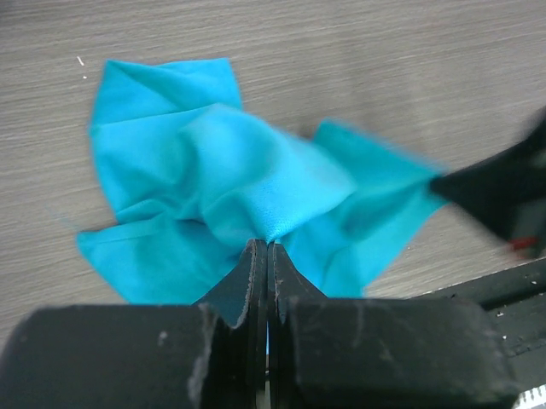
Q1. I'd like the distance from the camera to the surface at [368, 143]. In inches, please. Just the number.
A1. 13

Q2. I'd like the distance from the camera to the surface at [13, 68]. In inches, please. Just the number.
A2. 13

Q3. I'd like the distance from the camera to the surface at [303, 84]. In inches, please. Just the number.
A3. 15

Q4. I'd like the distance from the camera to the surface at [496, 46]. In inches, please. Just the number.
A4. 17

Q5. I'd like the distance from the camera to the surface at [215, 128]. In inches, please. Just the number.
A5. 12

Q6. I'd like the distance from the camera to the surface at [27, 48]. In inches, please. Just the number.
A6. 13

